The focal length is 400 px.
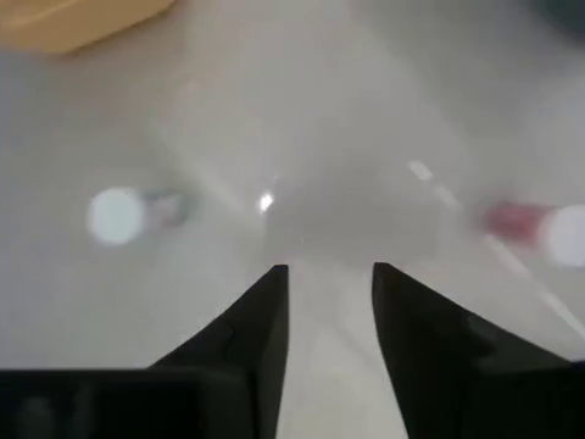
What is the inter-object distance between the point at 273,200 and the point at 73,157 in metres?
0.135

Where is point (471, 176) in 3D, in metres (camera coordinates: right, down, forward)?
(0.100, -0.024, 0.220)

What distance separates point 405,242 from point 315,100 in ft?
0.320

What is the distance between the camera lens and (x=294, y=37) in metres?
0.232

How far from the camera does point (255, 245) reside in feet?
0.797

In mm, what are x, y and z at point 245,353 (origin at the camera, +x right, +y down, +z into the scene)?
(-7, 20, 61)

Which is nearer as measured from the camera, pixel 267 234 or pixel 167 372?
pixel 167 372

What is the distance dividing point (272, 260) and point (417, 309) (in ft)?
0.555

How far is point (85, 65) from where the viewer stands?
0.833 ft

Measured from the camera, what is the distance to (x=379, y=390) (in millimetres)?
236

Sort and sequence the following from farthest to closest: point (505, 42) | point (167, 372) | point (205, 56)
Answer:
point (205, 56)
point (505, 42)
point (167, 372)

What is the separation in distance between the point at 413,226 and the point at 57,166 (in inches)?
9.02

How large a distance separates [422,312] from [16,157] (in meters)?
0.289

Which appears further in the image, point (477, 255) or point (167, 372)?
point (477, 255)

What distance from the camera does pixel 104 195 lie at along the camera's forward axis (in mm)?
187

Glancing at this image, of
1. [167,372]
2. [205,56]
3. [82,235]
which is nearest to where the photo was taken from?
[167,372]

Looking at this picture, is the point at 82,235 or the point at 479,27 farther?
the point at 82,235

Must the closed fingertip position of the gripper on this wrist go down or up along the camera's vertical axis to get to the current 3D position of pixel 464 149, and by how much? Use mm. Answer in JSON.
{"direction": "up", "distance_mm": 57}

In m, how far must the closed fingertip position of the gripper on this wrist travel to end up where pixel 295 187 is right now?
0.134

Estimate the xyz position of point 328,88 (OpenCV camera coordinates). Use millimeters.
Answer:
(21, -76, 230)

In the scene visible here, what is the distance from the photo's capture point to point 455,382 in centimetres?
6.3

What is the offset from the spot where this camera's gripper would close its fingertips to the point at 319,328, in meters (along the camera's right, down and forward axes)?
(0.003, 0.048, 0.131)

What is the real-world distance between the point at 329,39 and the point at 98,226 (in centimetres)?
16.1

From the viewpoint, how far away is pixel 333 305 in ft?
0.779

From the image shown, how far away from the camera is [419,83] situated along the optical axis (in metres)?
0.222

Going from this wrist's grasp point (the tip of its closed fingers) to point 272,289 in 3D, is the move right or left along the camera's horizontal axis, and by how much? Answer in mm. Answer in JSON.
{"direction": "left", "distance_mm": 18}

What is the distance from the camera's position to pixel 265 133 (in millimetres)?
238
